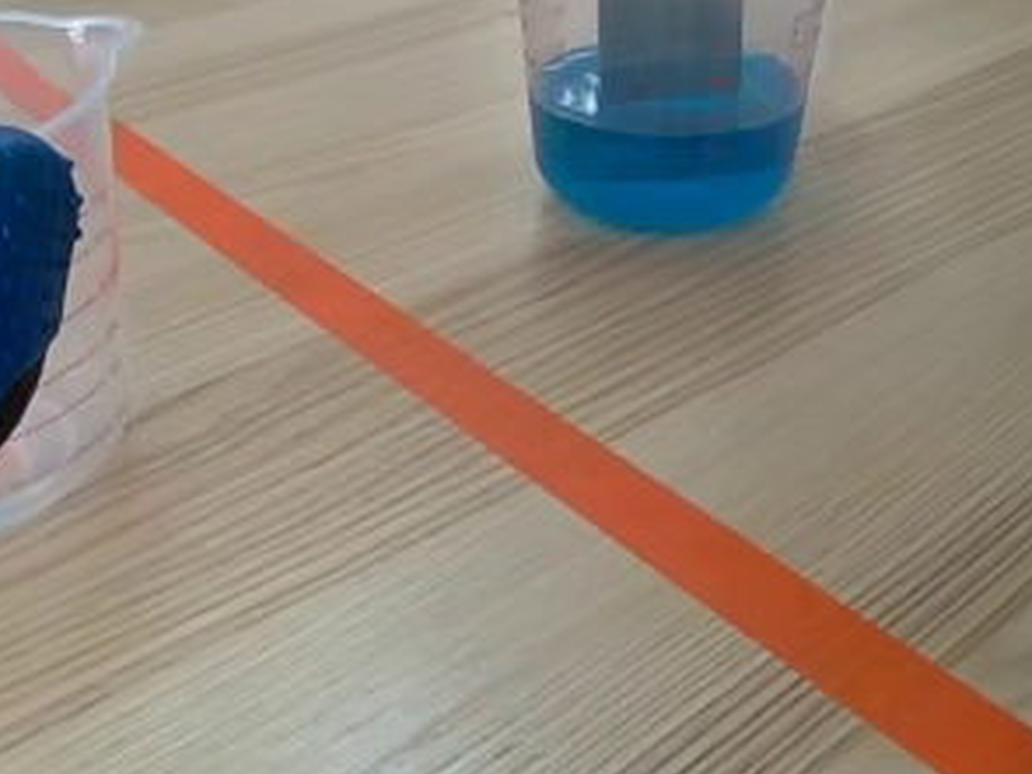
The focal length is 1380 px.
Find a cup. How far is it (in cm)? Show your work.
Pixel: (669, 57)
Edge pixels: (526, 54), (813, 54)
Size in pixels = 813 − 526 = 287 px
True size ≈ 7.8 cm
Distance = focal length × true size / size in pixels = 1380 × 7.8 / 287 = 37.5 cm
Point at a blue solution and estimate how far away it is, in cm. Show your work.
Pixel: (676, 152)
Edge pixels: (536, 140), (794, 145)
Size in pixels = √((794 − 536)² + (145 − 140)²) = 258 px
True size ≈ 7.3 cm
Distance = focal length × true size / size in pixels = 1380 × 7.3 / 258 = 39.0 cm
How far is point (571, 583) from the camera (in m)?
0.264
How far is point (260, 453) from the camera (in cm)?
30.2
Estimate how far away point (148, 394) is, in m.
0.323
